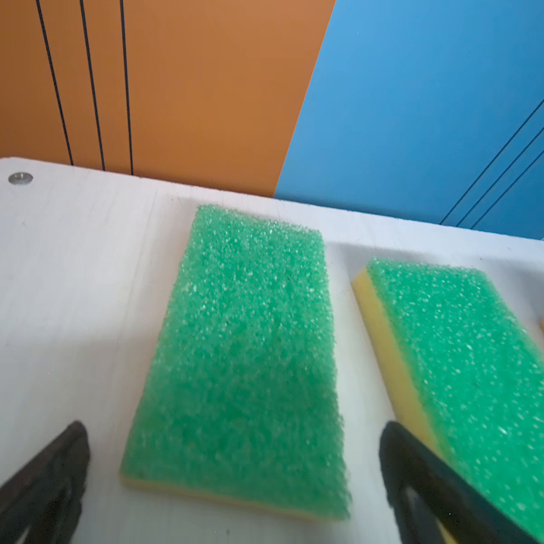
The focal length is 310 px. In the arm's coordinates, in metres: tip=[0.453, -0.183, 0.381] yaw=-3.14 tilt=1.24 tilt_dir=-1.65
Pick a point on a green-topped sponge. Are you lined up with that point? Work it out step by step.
Green-topped sponge: pixel (235, 367)
Where the gripper would land if lowered straight down: (232, 443)
Gap right in the image ≈ 0.000 m
Gap up in the image ≈ 0.022 m
Image right, in the arm's axes = (cos(yaw), sin(yaw)) = (cos(-3.14), sin(-3.14)) = (-1.000, -0.002)
Image up, in the arm's axes = (-sin(yaw), cos(yaw)) = (0.002, -1.000)
Move = gap right × image right + gap up × image up = 0.000 × (-1.000, -0.002) + 0.022 × (0.002, -1.000) = (0.000, -0.022) m
Target = tip + move = (0.453, -0.183) + (0.000, -0.022) = (0.453, -0.205) m
Distance to move = √(0.000² + (-0.022)²) = 0.022 m
Lined up (within 0.02 m)? 0.022 ≥ 0.02, so no
